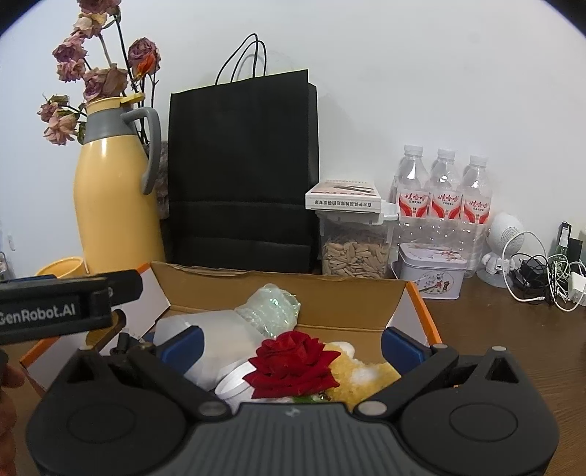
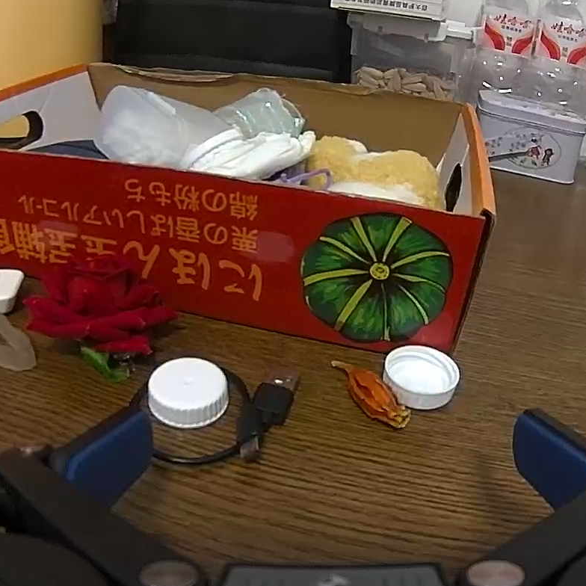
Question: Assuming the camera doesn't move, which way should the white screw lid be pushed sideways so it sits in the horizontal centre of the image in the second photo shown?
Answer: right

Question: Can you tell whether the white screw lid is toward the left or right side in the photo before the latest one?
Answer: right

